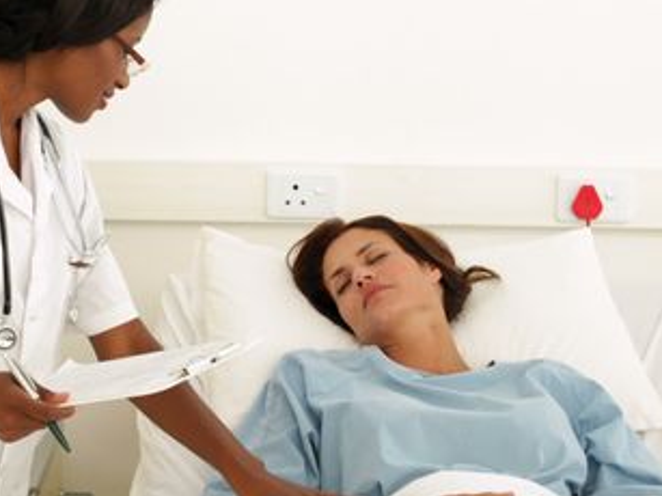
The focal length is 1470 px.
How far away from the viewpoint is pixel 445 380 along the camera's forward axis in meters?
2.24

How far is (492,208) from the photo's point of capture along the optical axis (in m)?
2.72

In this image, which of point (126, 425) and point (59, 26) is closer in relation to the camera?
point (59, 26)

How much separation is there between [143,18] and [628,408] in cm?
111

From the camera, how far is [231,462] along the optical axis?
1907mm

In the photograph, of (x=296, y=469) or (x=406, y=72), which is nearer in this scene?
(x=296, y=469)

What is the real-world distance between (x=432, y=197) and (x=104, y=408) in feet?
2.40

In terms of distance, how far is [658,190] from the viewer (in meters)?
2.74

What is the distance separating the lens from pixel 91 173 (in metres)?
2.64

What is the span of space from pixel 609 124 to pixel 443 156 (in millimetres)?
308

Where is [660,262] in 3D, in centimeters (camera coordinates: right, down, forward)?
(61, 3, 279)

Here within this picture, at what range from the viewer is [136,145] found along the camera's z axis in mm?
2670

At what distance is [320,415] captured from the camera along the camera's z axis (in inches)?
86.2

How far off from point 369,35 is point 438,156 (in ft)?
0.84

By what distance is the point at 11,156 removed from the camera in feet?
5.84

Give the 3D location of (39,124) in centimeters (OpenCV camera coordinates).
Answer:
(-37, -16, 185)

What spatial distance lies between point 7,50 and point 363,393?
2.66ft

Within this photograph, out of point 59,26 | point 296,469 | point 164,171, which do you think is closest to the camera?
point 59,26

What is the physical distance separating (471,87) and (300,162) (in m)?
0.34

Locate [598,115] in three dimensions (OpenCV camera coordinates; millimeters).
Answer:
(488, -243, 2737)

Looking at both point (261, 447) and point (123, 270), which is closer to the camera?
point (261, 447)

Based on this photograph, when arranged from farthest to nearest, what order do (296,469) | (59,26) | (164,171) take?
1. (164,171)
2. (296,469)
3. (59,26)

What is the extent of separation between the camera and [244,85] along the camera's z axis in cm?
267
